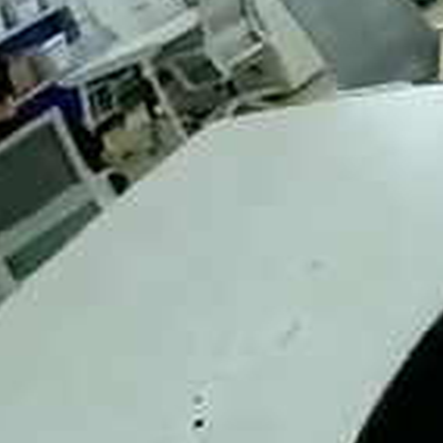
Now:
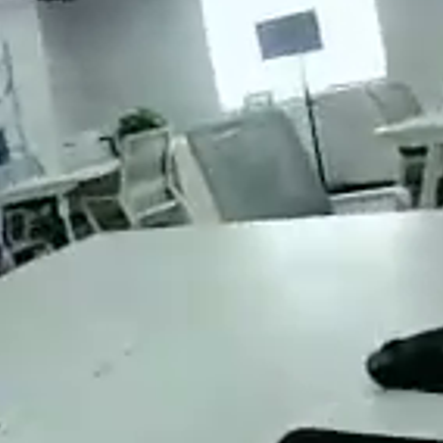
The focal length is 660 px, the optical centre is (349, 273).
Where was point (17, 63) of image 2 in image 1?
out of view
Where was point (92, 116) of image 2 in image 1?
out of view
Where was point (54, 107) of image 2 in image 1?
out of view
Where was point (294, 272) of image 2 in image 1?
out of view
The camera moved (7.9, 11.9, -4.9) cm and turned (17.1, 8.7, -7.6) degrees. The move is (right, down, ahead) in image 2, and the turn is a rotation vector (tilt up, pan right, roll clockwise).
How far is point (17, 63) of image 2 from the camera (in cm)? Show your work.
Match in image 1: out of view, so can't triangulate
Depth by eye: about 528.6 cm
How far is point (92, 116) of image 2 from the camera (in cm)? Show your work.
Match in image 1: out of view, so can't triangulate
Depth by eye: about 603.3 cm
